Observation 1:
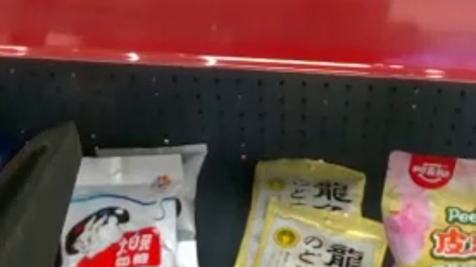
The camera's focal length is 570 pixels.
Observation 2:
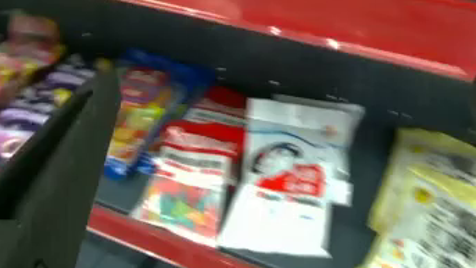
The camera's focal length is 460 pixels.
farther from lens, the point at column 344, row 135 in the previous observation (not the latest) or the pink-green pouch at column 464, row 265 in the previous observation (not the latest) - the point at column 344, row 135 in the previous observation (not the latest)
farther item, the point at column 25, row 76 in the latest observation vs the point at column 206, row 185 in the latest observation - the point at column 25, row 76 in the latest observation
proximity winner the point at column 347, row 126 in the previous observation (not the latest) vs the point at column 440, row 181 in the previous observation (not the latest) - the point at column 440, row 181 in the previous observation (not the latest)
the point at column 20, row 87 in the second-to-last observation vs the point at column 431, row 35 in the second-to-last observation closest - the point at column 431, row 35 in the second-to-last observation
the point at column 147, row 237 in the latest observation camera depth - 64.4cm
